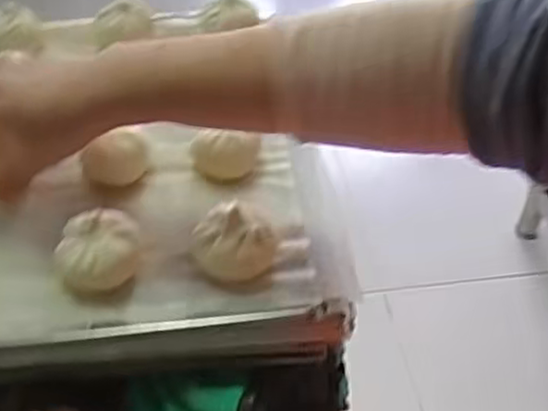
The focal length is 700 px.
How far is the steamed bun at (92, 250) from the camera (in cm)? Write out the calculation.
Edge pixels: (54, 250), (141, 250)
Physical size ≈ 5.9 cm
Size in pixels = 141 − 54 = 87 px
Depth = focal length × physical size / size in pixels = 700 × 5.9 / 87 = 47.5 cm
